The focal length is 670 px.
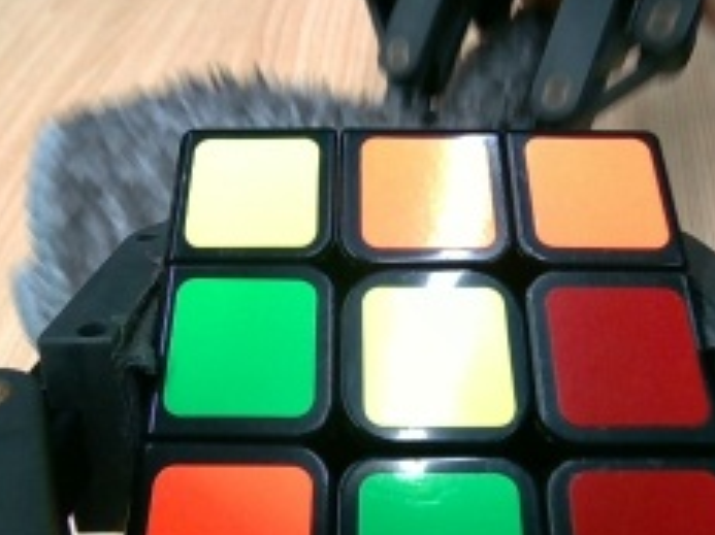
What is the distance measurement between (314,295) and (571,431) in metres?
0.032

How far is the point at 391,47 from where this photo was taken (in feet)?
0.498

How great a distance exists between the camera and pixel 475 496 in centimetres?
6.8

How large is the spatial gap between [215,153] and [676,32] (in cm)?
9.0

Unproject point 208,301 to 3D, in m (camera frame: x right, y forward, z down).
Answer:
(-0.018, 0.079, 0.004)

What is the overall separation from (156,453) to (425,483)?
0.029 metres

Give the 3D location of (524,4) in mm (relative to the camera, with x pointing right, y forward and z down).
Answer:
(44, 178, -69)

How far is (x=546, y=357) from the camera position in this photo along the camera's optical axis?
7.5 cm

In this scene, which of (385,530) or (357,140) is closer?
(385,530)

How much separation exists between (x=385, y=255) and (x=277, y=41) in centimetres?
31.9

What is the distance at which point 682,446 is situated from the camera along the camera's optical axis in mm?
71

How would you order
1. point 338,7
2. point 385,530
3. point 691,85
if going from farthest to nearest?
1. point 338,7
2. point 691,85
3. point 385,530

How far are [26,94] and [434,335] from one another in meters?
0.385

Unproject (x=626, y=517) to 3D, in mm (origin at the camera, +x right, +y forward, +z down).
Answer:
(27, 67, 25)

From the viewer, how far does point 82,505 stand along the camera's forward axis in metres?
0.077

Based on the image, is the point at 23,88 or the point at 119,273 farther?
the point at 23,88

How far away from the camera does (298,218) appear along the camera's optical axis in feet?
0.275

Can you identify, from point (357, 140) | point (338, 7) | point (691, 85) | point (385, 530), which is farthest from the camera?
point (338, 7)

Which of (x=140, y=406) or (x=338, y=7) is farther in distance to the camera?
(x=338, y=7)

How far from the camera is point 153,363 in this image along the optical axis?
7.5 cm

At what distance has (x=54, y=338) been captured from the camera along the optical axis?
0.233 feet

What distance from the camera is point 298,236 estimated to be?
0.083 metres

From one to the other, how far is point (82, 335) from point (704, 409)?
2.68 inches
